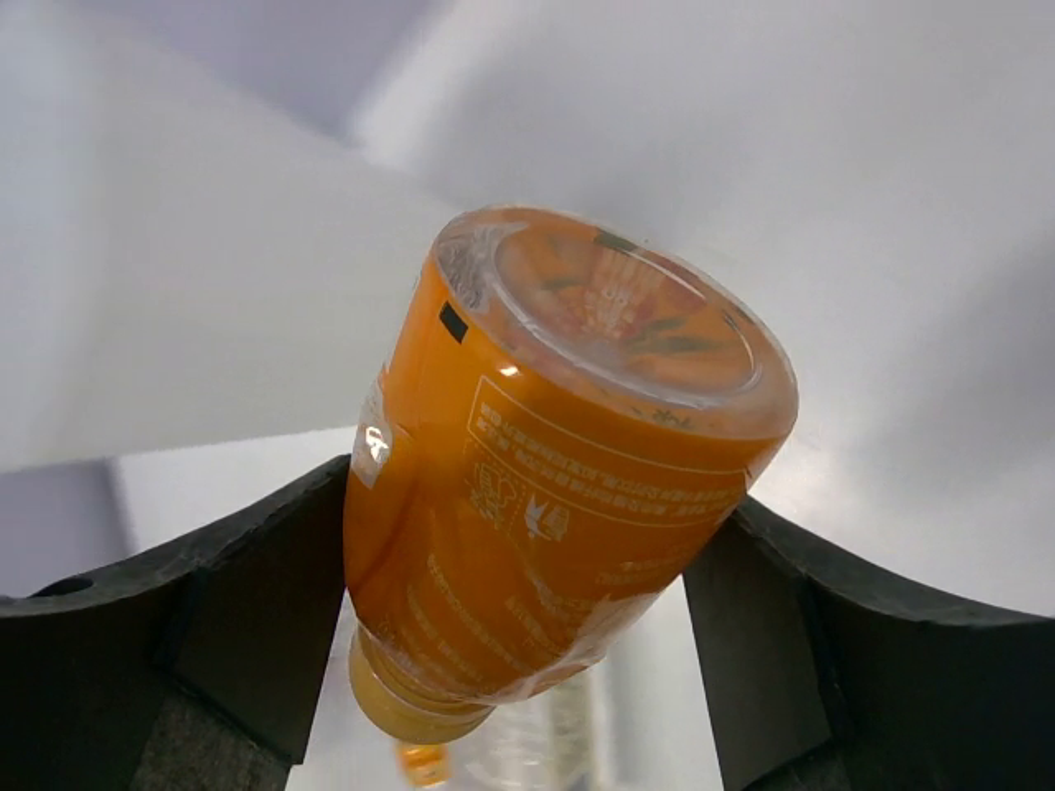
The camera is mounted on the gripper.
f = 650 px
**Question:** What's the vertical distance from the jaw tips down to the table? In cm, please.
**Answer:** 26.1 centimeters

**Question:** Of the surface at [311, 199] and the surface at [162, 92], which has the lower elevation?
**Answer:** the surface at [311, 199]

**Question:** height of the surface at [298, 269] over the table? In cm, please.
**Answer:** 21.4 centimeters

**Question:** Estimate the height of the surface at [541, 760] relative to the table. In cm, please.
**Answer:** 0.0 centimeters

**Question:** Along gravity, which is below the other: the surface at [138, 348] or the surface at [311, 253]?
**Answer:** the surface at [311, 253]

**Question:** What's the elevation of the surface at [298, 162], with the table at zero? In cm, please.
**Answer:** 21.1 centimeters

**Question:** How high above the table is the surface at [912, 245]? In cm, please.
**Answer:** 0.0 centimeters

